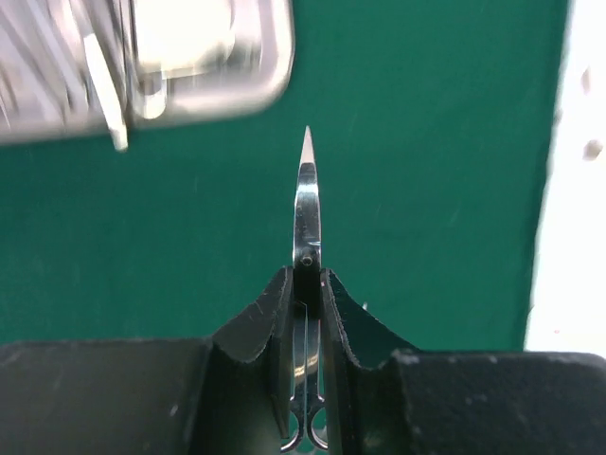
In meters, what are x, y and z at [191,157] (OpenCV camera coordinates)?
(-0.083, -0.053, 0.259)

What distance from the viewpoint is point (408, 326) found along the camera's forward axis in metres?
0.276

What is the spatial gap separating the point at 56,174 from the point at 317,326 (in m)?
0.239

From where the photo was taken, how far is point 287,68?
0.244 metres

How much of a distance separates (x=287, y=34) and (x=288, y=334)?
0.207m

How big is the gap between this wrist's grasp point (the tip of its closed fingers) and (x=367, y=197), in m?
0.125

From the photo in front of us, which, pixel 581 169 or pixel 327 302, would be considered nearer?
pixel 327 302

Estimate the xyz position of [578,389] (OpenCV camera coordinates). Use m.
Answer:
(0.023, 0.013, 0.031)

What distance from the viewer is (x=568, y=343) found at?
275 millimetres

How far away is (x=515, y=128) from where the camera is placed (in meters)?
0.245

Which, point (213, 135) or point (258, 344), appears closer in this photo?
point (258, 344)

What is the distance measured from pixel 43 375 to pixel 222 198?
0.780ft

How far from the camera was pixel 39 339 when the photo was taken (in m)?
0.292

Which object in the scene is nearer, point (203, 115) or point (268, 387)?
point (268, 387)

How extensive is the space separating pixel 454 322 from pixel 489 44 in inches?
7.52

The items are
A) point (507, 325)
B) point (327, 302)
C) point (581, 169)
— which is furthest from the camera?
point (507, 325)

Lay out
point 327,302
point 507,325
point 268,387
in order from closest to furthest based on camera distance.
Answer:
point 268,387
point 327,302
point 507,325

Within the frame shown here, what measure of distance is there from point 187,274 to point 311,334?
16.8cm

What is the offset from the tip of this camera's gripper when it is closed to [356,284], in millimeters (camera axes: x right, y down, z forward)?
(35, 19, 122)

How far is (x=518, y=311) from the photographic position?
27.0 centimetres

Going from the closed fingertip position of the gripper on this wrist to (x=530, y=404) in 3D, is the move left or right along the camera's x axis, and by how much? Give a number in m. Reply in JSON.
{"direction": "right", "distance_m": 0.020}

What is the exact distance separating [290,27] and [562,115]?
18.9cm

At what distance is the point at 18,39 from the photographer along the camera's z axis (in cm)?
24.7

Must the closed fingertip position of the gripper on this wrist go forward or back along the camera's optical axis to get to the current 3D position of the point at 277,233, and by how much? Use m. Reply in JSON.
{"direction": "forward", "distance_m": 0.118}

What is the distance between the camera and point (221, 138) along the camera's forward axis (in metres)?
0.255

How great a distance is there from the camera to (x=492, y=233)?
26.0cm

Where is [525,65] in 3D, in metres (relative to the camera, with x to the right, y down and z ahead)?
(0.139, -0.108, 0.238)
